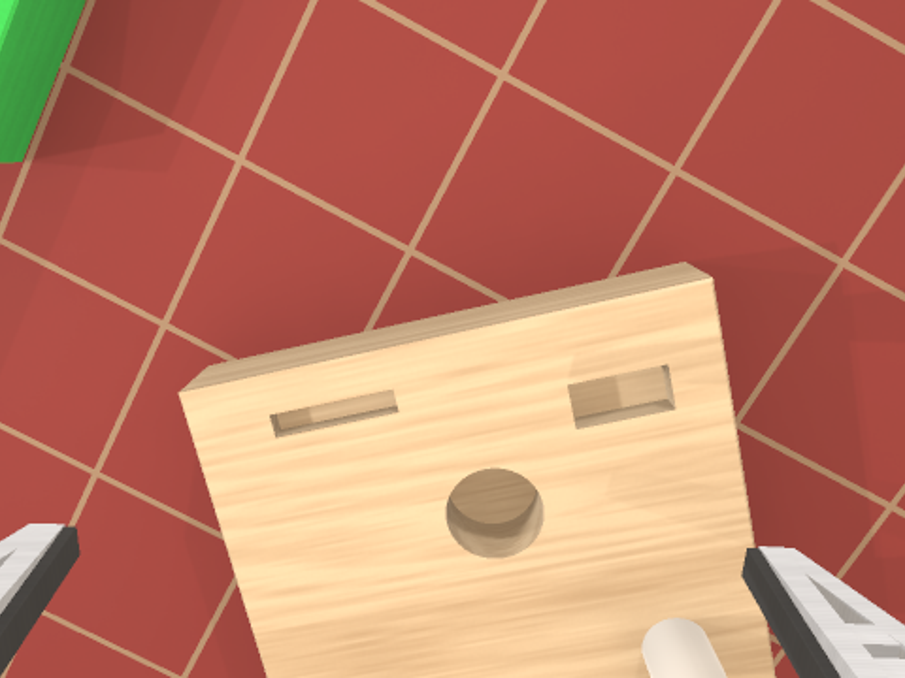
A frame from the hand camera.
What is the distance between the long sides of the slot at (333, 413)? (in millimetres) 5 mm.
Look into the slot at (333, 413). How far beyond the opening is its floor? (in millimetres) 5 mm.
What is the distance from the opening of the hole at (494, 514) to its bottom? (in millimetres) 15 mm.
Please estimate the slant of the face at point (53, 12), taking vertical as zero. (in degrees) 0 deg.
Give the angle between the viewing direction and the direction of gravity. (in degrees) 14 deg.
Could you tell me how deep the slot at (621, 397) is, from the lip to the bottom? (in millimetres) 7 mm.
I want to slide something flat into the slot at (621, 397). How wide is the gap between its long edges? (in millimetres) 9 mm.
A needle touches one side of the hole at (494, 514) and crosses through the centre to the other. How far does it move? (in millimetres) 19 mm.
